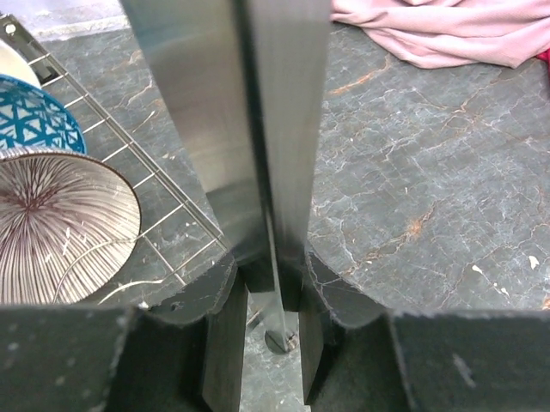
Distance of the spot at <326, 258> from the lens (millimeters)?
That's 275 mm.
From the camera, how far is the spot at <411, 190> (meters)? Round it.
The camera is 0.30 m from the spot at <411, 190>.
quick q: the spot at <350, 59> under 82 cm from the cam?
yes
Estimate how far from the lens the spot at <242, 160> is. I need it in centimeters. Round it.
Looks like 7 cm.
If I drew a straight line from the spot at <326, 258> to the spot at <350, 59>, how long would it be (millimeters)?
Just about 238 mm.
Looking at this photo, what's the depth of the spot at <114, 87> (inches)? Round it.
Estimated at 15 in.
